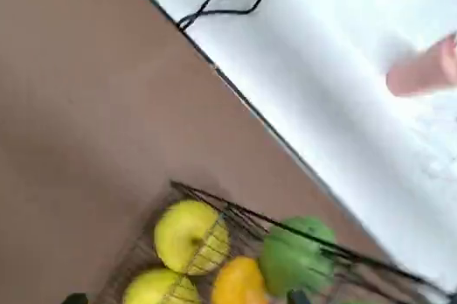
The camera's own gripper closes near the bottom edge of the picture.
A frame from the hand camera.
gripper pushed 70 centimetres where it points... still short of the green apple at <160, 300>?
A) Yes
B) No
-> B) No
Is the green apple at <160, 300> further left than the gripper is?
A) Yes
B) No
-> A) Yes
